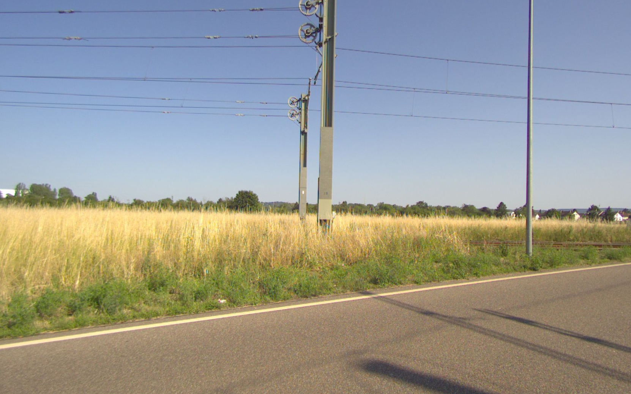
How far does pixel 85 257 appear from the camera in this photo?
6363 millimetres

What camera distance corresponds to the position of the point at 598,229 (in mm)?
20852

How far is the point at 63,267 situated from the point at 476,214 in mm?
21122

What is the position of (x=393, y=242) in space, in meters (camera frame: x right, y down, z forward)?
(1.95, 1.08, 9.39)

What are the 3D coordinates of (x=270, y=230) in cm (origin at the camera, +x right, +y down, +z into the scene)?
(-120, 85, 977)

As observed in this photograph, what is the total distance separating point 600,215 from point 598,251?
40.7 ft

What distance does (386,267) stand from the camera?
732 centimetres

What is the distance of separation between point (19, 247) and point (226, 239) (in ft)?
12.1

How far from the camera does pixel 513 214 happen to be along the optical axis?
67.2 ft

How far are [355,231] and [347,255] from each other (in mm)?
1032

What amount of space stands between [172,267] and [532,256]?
839cm

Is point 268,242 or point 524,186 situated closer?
point 268,242

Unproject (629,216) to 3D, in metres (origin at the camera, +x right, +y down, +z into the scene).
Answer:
(19.24, 1.16, 23.38)

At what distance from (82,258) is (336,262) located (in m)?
4.81

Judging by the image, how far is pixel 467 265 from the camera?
28.6ft

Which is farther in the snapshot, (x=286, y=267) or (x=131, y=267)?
(x=286, y=267)

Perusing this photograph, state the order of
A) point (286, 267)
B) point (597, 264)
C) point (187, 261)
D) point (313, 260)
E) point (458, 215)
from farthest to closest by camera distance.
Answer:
point (458, 215), point (597, 264), point (313, 260), point (286, 267), point (187, 261)

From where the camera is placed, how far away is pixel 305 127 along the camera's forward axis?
19634 mm

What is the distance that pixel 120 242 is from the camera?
21.6ft

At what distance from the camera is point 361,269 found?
715 centimetres

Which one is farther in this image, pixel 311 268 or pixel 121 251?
pixel 311 268

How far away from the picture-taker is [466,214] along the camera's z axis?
21.4 meters

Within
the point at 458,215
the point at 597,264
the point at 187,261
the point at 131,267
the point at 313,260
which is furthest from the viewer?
the point at 458,215
